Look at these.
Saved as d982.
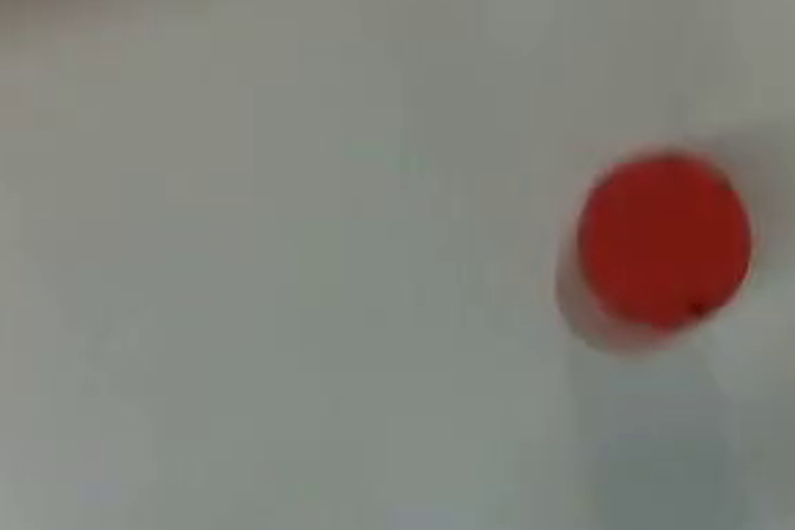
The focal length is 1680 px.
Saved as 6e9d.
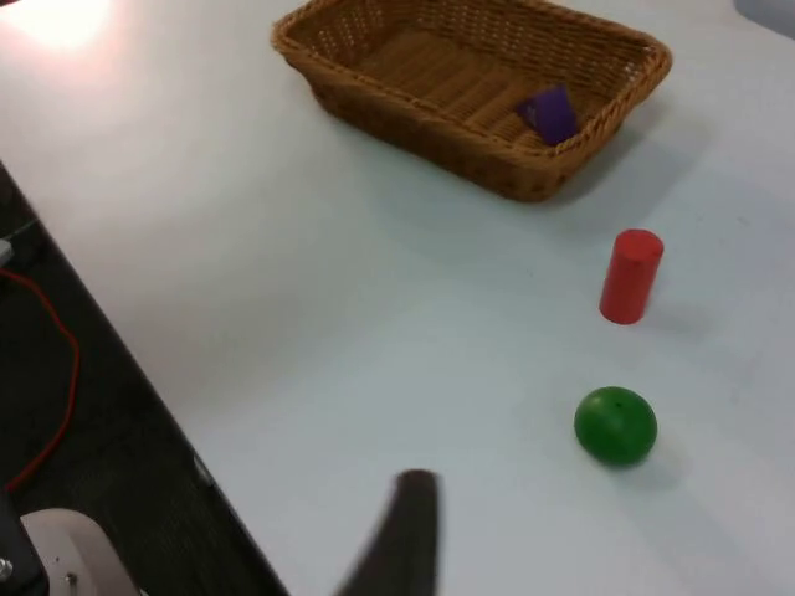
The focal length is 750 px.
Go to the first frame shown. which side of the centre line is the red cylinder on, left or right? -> Right
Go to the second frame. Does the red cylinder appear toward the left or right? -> Right
